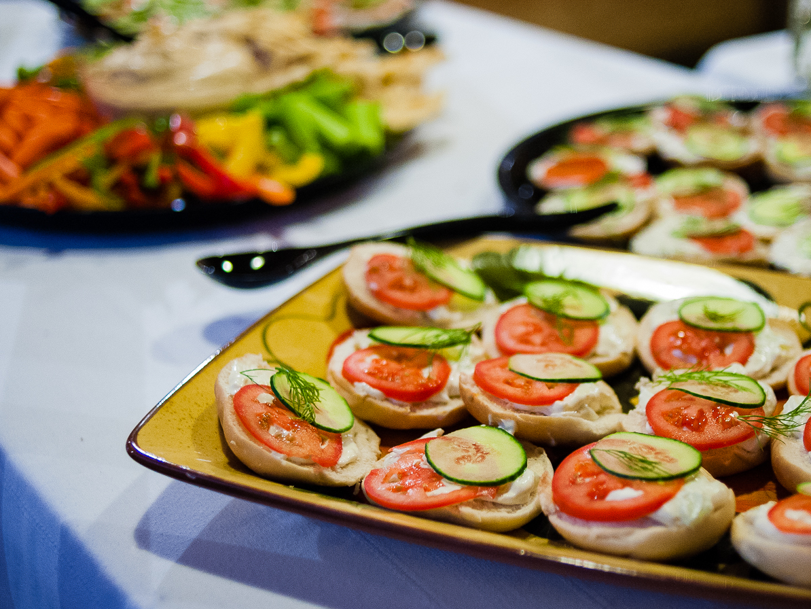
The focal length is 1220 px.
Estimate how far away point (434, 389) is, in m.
0.483
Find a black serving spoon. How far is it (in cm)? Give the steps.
Position in the image: (450, 228)
Endpoints: (206, 272), (614, 204)
Apparent size = sqrt((614 - 206)**2 + (272 - 204)**2) = 414 px
Real size ~ 20.0 cm
Distance = focal length * real size / apparent size = 1220 * 20.0 / 414 = 58.9 cm
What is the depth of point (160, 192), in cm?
70.0
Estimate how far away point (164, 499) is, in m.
0.469
